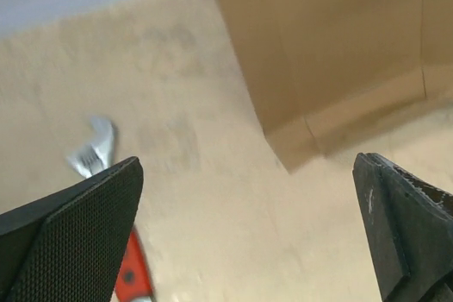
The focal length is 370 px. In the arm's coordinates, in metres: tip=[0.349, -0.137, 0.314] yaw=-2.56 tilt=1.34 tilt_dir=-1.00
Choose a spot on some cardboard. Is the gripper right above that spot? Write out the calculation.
Cardboard: pixel (413, 0)
Where the gripper would land: (246, 250)
Offset right in the picture ≈ 0.181 m
Offset up in the picture ≈ 0.254 m
Picture right, in the arm's axes = (cos(yaw), sin(yaw)) = (cos(-2.56), sin(-2.56)) = (-0.836, -0.549)
Picture up, in the arm's axes = (-sin(yaw), cos(yaw)) = (0.549, -0.836)
Move = offset right × picture right + offset up × picture up = 0.181 × (-0.836, -0.549) + 0.254 × (0.549, -0.836) = (-0.012, -0.312) m
Goal = tip + move = (0.349, -0.137) + (-0.012, -0.312) = (0.337, -0.449) m
Distance to move = √((-0.012)² + (-0.312)²) = 0.312 m
Lined up (within 0.02 m)? 0.312 ≥ 0.02, so no
